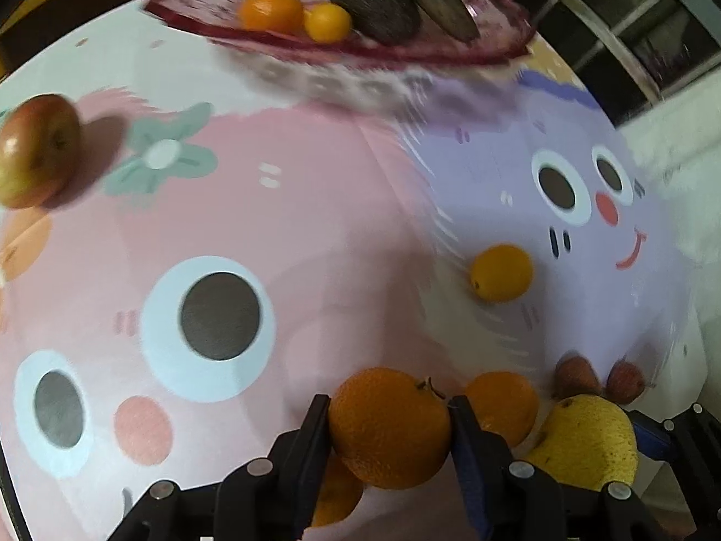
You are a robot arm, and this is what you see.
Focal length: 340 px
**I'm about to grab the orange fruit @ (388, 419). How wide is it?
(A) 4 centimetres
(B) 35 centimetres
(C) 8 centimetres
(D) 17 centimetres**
(A) 4 centimetres

